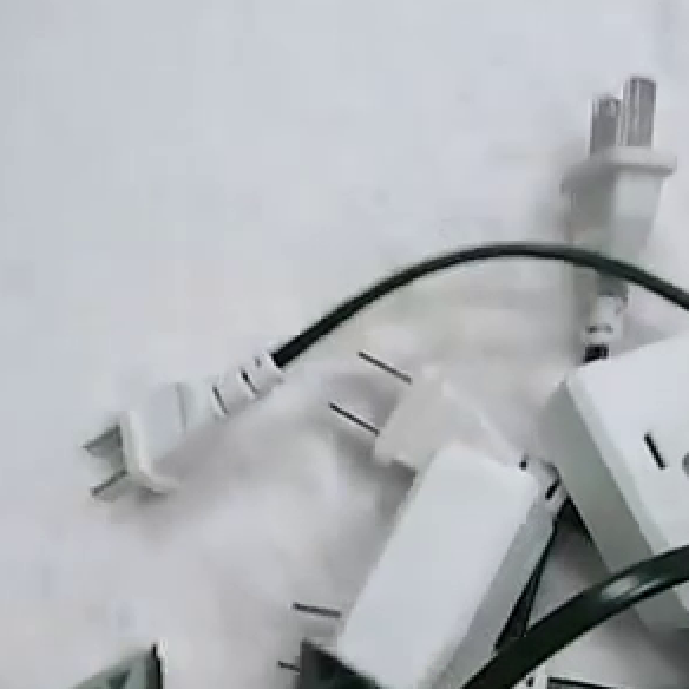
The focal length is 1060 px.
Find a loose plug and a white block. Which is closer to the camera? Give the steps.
Loose plug: at (168, 423), depth ≈ 23.7 cm
White block: at (449, 569), depth ≈ 20.3 cm
Depths: 20.3 < 23.7
Closer: white block
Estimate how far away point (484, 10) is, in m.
0.25
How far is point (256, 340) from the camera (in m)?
0.25
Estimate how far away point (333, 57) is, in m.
0.26
